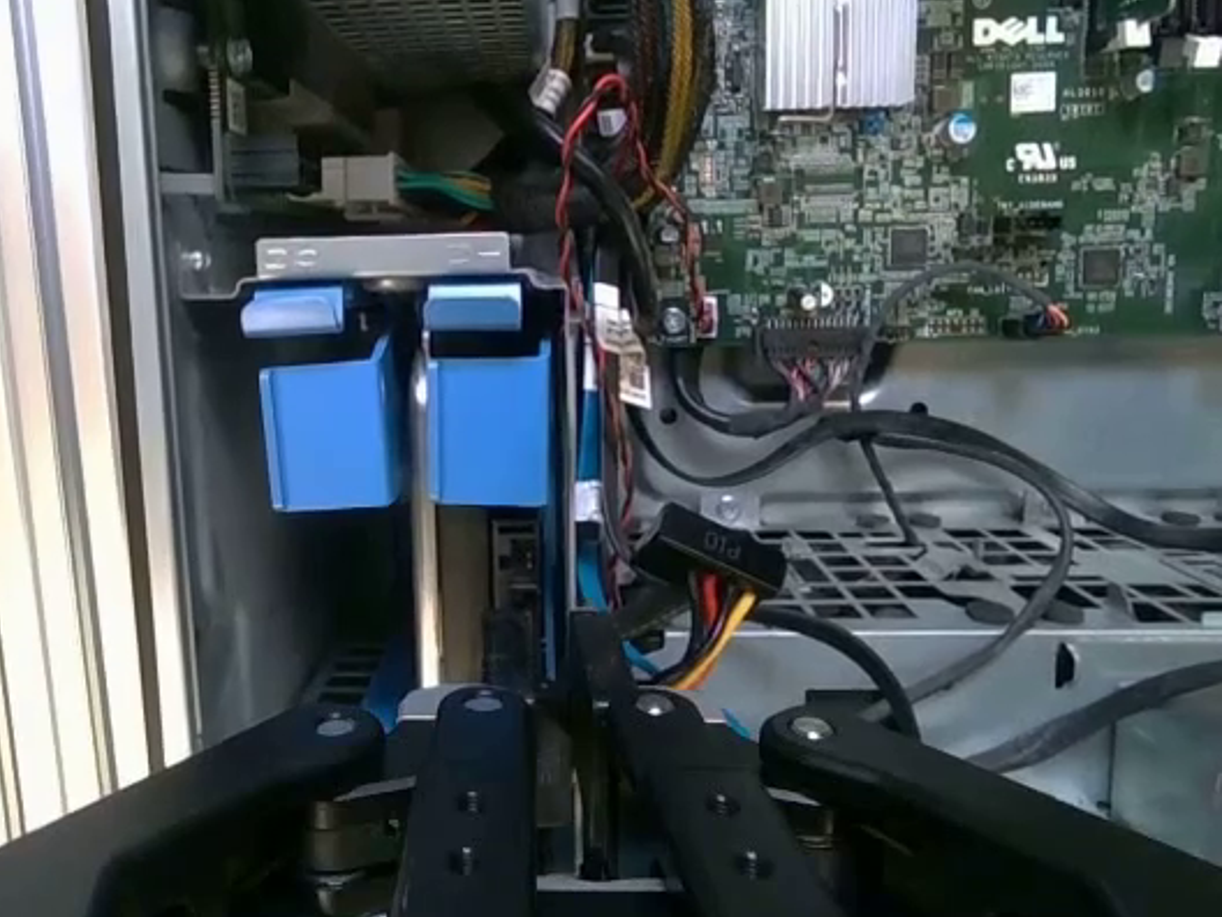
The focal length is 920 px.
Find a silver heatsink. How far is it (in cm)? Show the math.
Location: (838, 15)
Endpoints: (764, 32), (917, 32)
Span in the image = 917 - 764 = 153 px
Actual span ≈ 4.5 cm
Distance = focal length · actual span / span in the image = 920 · 4.5 / 153 = 27.1 cm
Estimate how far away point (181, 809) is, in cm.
9.1
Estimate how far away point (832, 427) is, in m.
0.29
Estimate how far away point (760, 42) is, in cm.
27.6
